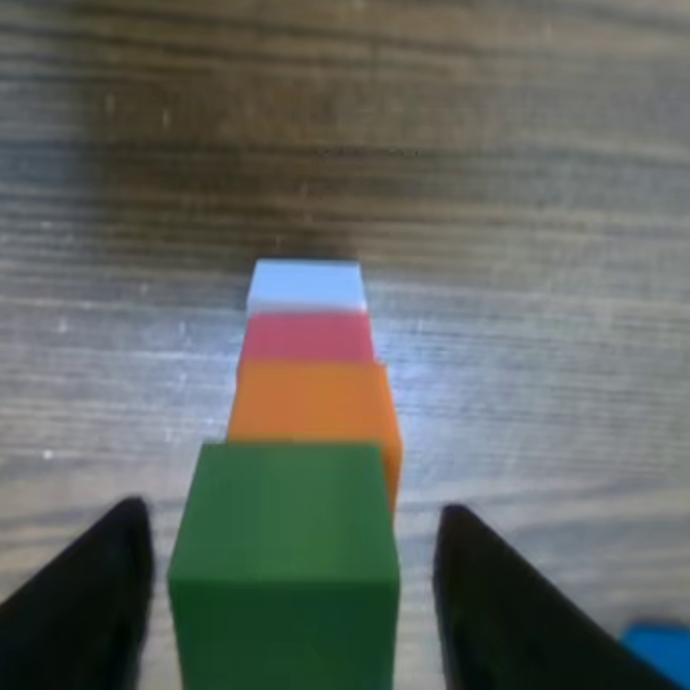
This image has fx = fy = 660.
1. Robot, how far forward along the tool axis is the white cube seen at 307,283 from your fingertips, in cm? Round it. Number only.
7
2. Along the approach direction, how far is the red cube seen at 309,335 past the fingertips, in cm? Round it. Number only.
4
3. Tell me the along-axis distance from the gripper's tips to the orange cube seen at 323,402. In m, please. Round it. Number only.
0.02
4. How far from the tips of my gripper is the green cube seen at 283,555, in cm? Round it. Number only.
2
